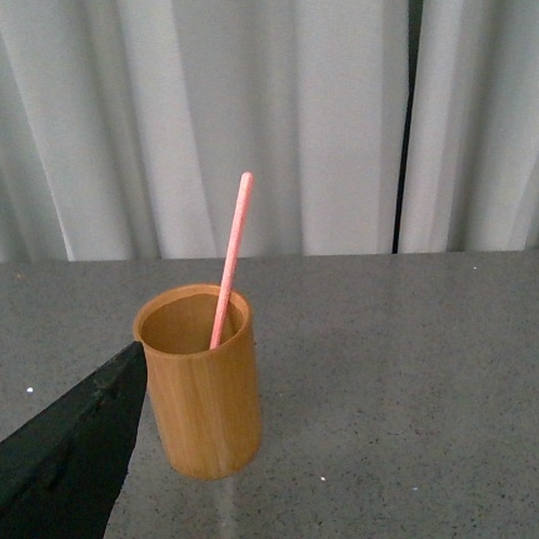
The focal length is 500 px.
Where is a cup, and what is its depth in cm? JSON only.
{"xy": [203, 389], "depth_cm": 32.4}
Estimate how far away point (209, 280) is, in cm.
61.3
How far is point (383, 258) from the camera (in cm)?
65.0
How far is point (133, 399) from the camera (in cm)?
9.2
